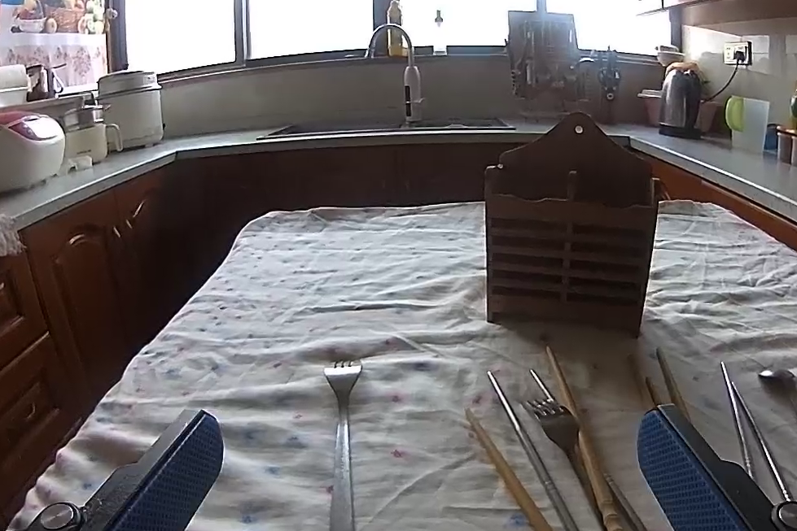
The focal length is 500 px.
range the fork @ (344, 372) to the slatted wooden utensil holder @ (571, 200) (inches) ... 8.8
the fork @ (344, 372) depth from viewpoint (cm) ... 35.7
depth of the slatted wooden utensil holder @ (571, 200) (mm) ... 395
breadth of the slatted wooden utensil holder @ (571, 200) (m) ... 0.143
